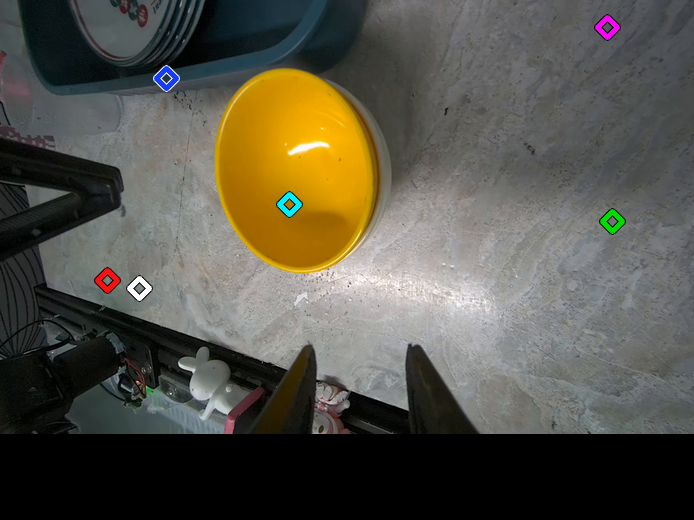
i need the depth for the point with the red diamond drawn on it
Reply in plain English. The z-distance from the camera to the point with the red diamond drawn on it is 43.1 cm.
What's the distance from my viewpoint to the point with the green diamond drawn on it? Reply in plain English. The point with the green diamond drawn on it is at a depth of 14.6 cm.
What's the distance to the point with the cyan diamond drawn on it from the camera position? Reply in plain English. The photo places the point with the cyan diamond drawn on it at a depth of 19.7 cm.
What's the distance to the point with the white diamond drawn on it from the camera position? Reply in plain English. In this image, the depth of the point with the white diamond drawn on it is roughly 39.3 cm.
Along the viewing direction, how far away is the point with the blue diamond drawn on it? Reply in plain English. The point with the blue diamond drawn on it appears at a camera distance of 18.6 cm.
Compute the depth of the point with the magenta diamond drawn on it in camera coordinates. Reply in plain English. The distance from the camera to the point with the magenta diamond drawn on it is 13.4 cm.
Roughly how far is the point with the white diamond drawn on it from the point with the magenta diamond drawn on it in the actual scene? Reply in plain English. The direct distance between the point with the white diamond drawn on it and the point with the magenta diamond drawn on it works out to 56.2 cm.
